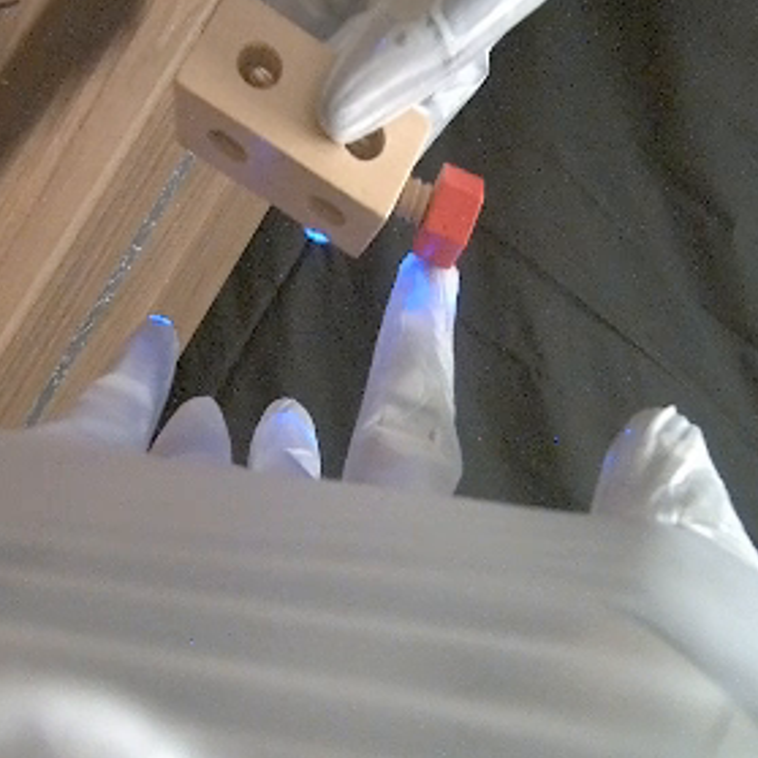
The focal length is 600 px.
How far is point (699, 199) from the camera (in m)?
0.675
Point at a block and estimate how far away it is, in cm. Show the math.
Pixel: (305, 120)
Edge pixels: (190, 52), (400, 192)
Apparent size = √((400 − 190)² + (192 − 52)²) = 252 px
Real size ≈ 5.4 cm
Depth = focal length × real size / apparent size = 600 × 5.4 / 252 = 12.9 cm
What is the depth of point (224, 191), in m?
0.472
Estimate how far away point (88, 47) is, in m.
0.235
